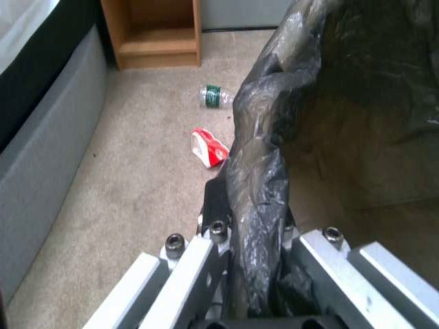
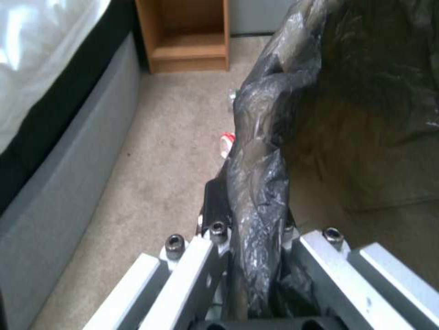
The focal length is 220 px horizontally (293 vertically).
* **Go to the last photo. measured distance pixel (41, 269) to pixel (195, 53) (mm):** 919
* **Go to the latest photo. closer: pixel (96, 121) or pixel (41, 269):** pixel (41, 269)
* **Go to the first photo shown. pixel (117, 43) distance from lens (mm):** 1082
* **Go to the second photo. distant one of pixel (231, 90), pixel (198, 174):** pixel (231, 90)
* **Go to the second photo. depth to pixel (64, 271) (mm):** 630
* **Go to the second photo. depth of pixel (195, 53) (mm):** 1151
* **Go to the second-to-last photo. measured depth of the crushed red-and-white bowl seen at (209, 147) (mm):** 739
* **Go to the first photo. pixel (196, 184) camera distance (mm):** 736
